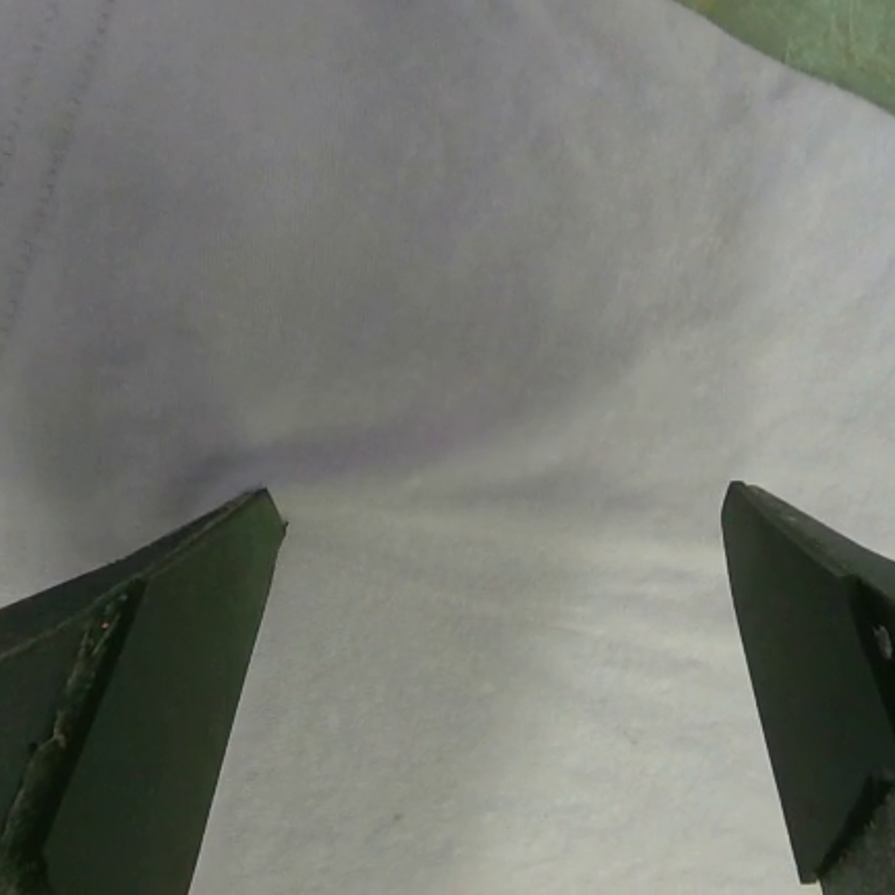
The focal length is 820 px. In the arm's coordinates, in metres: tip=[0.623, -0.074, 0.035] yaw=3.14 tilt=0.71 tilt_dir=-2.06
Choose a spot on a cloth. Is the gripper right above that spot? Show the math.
Cloth: at (369, 210)
Spot straight below the gripper: (460, 470)
Offset right in the image ≈ -0.016 m
Offset up in the image ≈ 0.052 m
Image right, in the arm's axes = (cos(yaw), sin(yaw)) = (cos(3.14), sin(3.14)) = (-1.000, 0.002)
Image up, in the arm's axes = (-sin(yaw), cos(yaw)) = (-0.002, -1.000)
Move = offset right × image right + offset up × image up = -0.016 × (-1.000, 0.002) + 0.052 × (-0.002, -1.000) = (0.016, -0.052) m
Goal = tip + move = (0.623, -0.074) + (0.016, -0.052) = (0.639, -0.126) m
Length of the move = √(0.016² + (-0.052)²) = 0.054 m
Lined up (within 0.02 m)? 0.054 ≥ 0.02, so no
